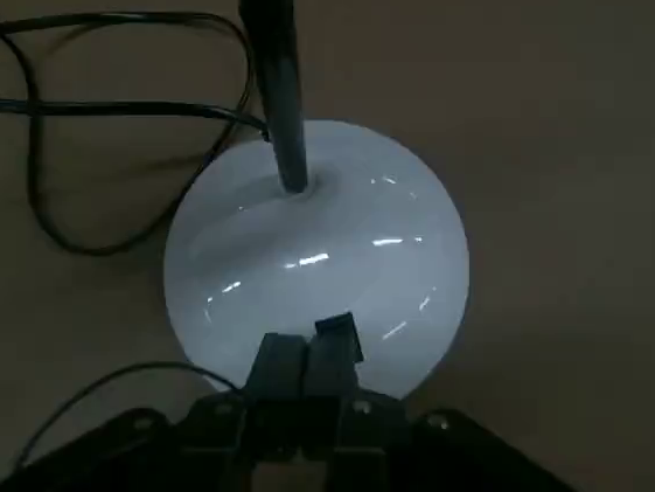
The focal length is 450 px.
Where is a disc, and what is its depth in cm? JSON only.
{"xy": [262, 261], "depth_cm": 20.1}
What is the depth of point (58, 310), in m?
0.208
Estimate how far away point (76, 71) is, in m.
0.241
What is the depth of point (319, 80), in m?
0.240
